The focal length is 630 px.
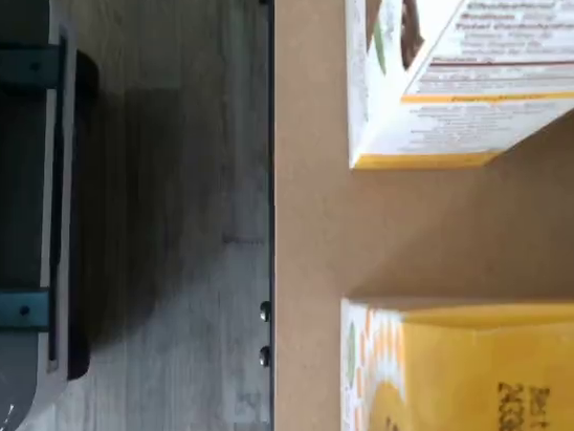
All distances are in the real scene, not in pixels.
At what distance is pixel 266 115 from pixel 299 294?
2.585 feet

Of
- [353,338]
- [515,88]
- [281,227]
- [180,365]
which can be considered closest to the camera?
[515,88]

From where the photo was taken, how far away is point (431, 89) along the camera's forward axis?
0.145 meters

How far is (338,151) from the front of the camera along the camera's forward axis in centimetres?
24.7

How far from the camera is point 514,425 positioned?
104 millimetres

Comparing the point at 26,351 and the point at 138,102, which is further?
the point at 138,102

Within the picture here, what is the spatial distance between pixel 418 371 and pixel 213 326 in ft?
2.876

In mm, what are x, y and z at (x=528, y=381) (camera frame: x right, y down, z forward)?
(40, 28, 105)

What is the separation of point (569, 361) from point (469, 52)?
0.060 m

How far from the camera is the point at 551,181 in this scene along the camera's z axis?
246mm

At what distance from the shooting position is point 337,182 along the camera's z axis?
24.5 centimetres

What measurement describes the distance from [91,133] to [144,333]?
319 millimetres

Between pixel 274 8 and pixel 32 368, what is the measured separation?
0.498 m

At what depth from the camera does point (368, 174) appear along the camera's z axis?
0.806 ft

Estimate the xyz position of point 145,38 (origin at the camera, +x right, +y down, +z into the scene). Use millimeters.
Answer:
(-225, -281, 1016)

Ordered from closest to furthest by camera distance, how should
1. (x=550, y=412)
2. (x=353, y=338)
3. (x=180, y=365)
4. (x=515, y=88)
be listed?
(x=550, y=412) → (x=515, y=88) → (x=353, y=338) → (x=180, y=365)

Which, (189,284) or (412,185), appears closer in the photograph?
(412,185)

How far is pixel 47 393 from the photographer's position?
658mm

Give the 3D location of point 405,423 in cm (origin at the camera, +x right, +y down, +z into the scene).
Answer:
(2.0, 3.6, 10.8)

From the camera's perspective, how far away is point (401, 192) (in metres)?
0.245

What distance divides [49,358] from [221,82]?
52.4cm

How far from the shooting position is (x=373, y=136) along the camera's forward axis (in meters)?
0.193
